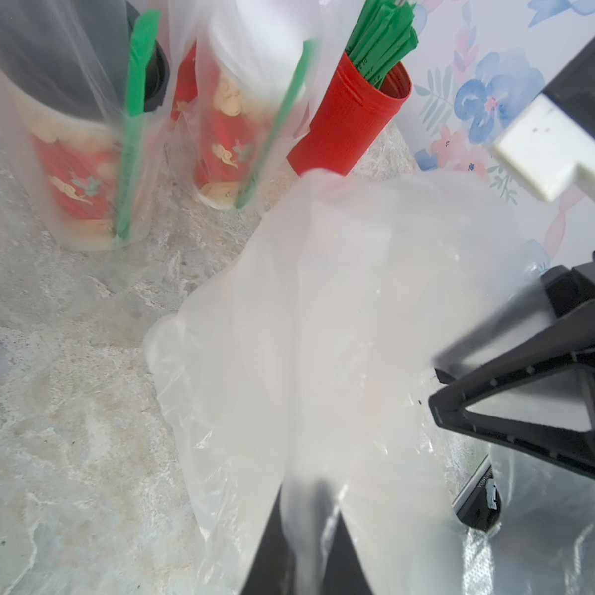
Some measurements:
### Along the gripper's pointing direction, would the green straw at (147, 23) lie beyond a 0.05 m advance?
Yes.

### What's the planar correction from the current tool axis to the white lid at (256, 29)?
Left: 3.7 cm; up: 14.1 cm.

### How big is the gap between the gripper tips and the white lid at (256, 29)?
26.3 cm.

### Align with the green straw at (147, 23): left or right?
Left.

